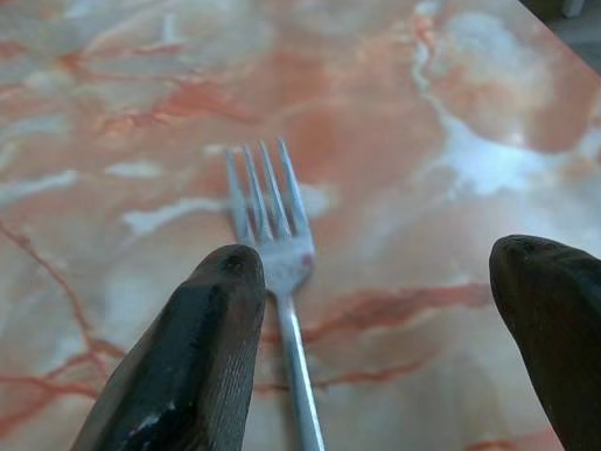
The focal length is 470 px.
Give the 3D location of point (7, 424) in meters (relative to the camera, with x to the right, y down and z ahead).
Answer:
(-0.079, 0.054, 0.132)

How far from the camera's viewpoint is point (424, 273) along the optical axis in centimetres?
13.9

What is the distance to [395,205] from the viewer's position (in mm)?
157

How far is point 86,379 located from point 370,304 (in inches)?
3.29

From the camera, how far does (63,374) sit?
13.9cm

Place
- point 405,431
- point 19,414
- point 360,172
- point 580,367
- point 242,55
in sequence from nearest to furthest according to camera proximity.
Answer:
point 580,367, point 405,431, point 19,414, point 360,172, point 242,55

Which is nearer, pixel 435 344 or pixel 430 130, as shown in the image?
pixel 435 344

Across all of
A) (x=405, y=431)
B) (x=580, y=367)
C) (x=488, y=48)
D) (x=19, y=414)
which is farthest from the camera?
(x=488, y=48)

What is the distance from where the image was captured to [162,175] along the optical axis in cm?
18.5

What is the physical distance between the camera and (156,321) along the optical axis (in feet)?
0.23

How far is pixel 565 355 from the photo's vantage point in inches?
2.83

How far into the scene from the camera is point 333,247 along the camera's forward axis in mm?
150

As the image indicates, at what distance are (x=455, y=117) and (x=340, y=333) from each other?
0.10m

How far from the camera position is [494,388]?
116mm

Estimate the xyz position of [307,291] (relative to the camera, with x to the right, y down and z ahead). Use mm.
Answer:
(2, 20, 142)

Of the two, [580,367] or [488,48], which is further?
[488,48]

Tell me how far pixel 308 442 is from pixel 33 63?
0.798 feet

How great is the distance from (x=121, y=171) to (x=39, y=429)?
9.7 cm

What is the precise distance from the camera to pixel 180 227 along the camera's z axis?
0.547 ft

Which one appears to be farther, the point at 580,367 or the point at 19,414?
the point at 19,414

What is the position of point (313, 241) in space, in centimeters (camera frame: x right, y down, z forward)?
(0.4, 0.5, 15.3)

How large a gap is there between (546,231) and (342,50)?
128 mm

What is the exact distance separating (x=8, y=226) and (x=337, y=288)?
12.8 cm
